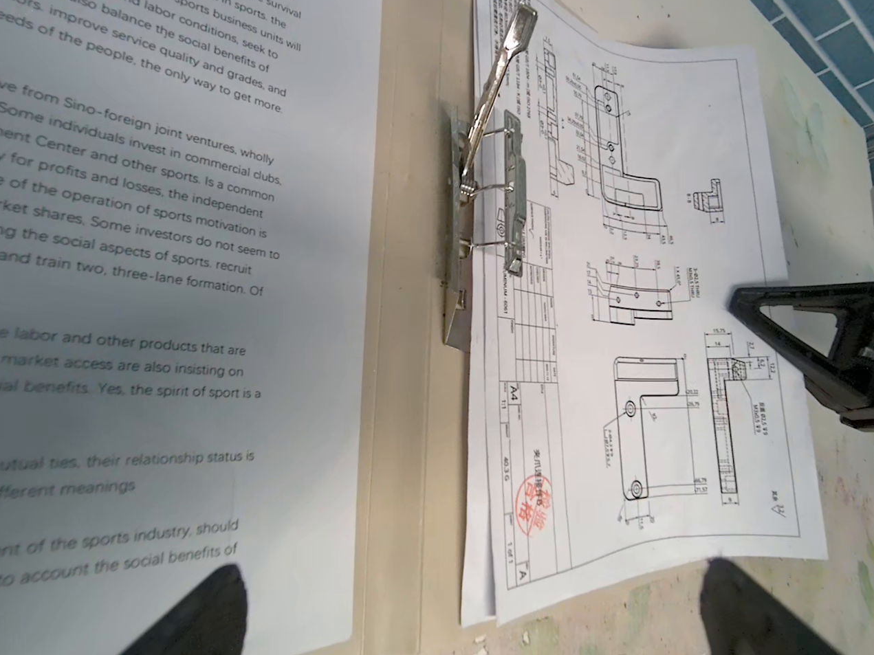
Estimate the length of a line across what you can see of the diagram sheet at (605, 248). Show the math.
Physical size ≈ 30.9 cm
Endpoints: (572, 16), (653, 570)
Size in pixels = √((653 - 572)² + (570 - 16)²) = 560 px
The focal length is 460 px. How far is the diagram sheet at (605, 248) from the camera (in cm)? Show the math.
Depth = focal length × physical size / size in pixels = 460 × 30.9 / 560 = 25.4 cm
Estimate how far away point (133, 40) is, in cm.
14.5
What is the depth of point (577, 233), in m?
0.255
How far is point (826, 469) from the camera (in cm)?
41.8
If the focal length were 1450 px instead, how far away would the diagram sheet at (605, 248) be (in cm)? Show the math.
Depth = focal length × physical size / size in pixels = 1450 × 30.9 / 560 = 80.0 cm
